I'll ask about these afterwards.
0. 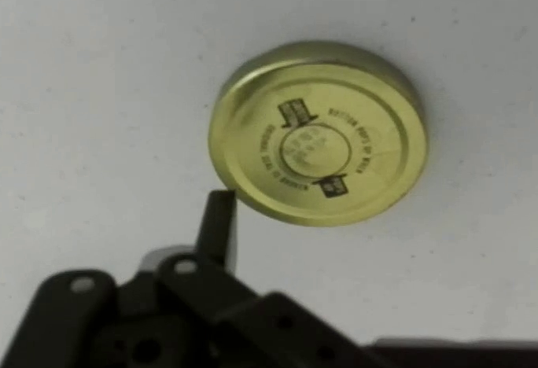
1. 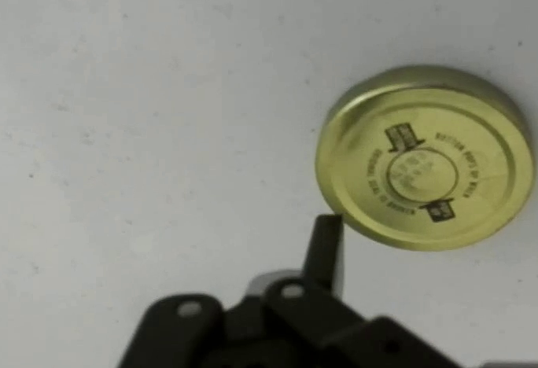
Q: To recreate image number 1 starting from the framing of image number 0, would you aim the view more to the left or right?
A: Left.
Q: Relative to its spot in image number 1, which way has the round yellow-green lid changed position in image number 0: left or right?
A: Left.
